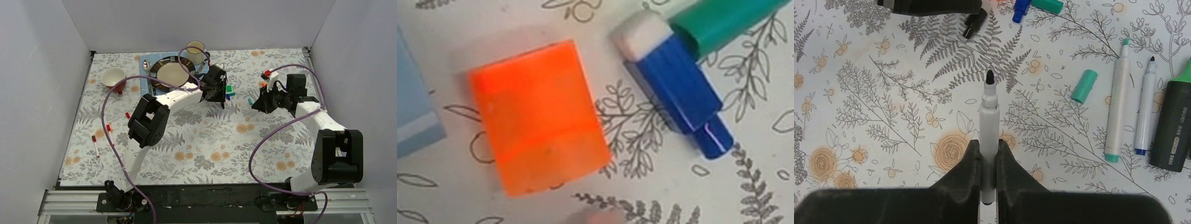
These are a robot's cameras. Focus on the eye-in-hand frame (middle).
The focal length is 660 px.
What's the as-the-crow-flies distance from the orange cap at [539, 113] to the blue cap at [682, 84]?
1: 4 centimeters
2: 2 centimeters
1
Before I pick it up, is the orange cap at [539, 113] wider than 4 centimeters?
1: Yes
2: No
2
